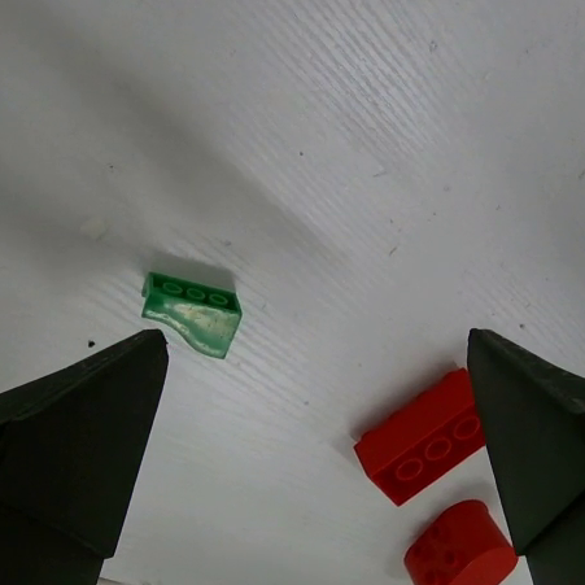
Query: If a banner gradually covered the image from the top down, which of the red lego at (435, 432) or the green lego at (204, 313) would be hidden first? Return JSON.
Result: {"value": "the green lego"}
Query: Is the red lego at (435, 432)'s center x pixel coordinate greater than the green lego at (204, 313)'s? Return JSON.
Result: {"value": "yes"}
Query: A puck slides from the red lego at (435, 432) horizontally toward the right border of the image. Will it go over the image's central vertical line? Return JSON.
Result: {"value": "no"}
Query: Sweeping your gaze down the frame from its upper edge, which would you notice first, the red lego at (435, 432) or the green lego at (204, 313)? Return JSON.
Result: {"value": "the green lego"}
